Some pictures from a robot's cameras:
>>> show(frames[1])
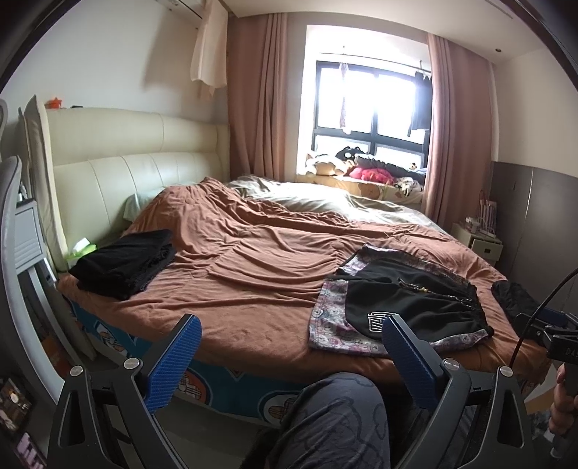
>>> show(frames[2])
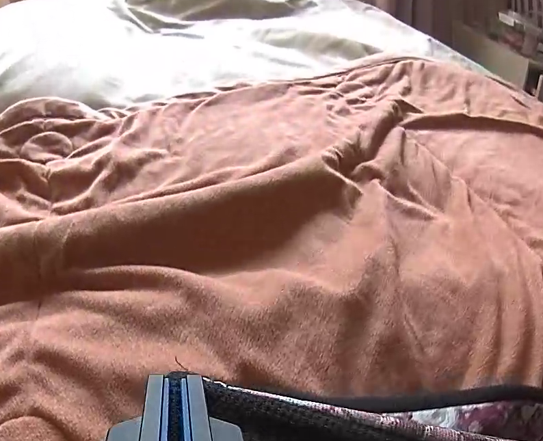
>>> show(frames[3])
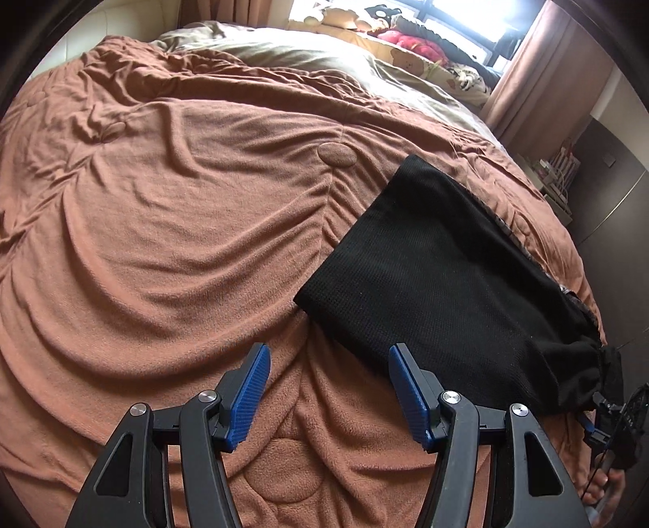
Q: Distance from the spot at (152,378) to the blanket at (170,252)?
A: About 113 millimetres
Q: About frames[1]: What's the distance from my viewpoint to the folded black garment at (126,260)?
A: About 480 millimetres
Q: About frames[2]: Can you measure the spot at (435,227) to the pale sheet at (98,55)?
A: About 527 millimetres
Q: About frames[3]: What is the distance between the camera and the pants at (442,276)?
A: About 242 millimetres
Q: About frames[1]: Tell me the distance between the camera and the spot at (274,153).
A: About 1793 millimetres
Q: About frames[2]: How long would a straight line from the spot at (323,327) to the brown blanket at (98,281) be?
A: About 147 millimetres
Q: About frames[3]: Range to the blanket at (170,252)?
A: About 195 millimetres
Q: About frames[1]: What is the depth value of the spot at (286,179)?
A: About 1911 millimetres
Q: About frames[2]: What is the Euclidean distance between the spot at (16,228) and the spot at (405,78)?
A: About 526 millimetres
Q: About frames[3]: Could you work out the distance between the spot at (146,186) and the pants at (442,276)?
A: About 355 millimetres
